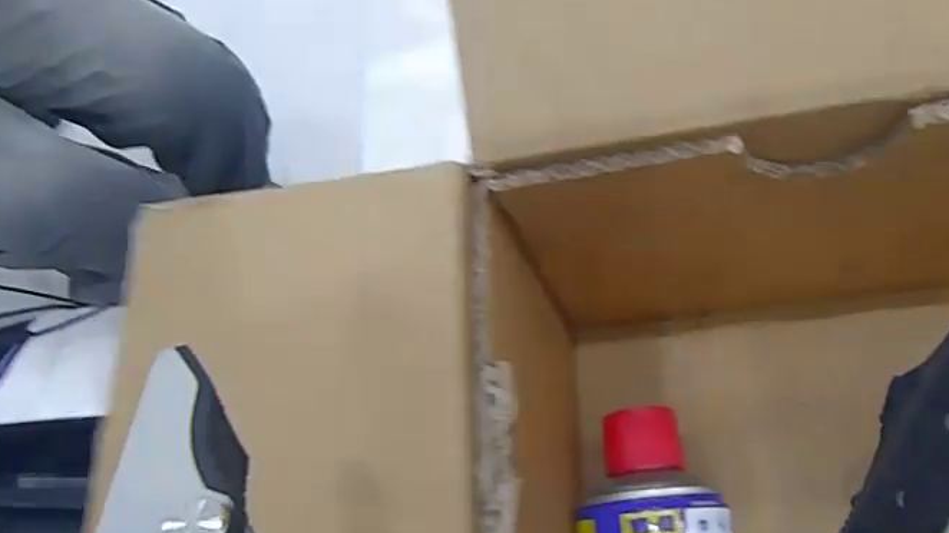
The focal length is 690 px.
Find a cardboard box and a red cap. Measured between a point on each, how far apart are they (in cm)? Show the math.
Cardboard box: at (845, 40), depth ≈ 20.1 cm
Red cap: at (640, 439), depth ≈ 28.8 cm
Offset in the image plane ≈ 14.5 cm
Depth offset = 28.8 − 20.1 = 8.7 cm
Total distance = √(offset in the image plane² + depth offset²) = √(14.5² + 8.7²) = 16.9 cm
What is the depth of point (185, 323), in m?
0.217
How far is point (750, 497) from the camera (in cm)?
31.5
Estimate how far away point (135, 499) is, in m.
0.088
